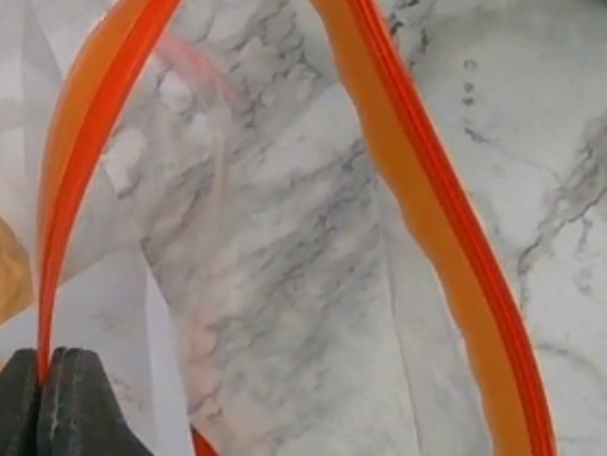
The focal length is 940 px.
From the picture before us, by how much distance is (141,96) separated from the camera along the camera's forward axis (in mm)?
394

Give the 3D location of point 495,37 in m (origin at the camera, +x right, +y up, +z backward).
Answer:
(0.081, 0.083, -0.443)

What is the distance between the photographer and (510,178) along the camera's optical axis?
411 mm

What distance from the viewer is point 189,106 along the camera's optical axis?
1.295 feet

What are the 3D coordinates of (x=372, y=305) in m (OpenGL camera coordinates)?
(0.024, -0.030, -0.372)

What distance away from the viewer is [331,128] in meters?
0.404

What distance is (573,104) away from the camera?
1.423ft

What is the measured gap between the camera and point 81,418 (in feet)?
0.348

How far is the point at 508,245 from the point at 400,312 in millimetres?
55

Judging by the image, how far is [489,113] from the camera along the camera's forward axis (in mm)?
424

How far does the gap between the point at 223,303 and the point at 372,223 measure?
0.070 meters

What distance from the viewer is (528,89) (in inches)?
17.05

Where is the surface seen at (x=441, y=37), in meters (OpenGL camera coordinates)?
(0.058, 0.083, -0.436)

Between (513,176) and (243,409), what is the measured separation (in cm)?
15.3

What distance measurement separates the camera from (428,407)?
358 mm

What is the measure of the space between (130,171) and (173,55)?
61 mm
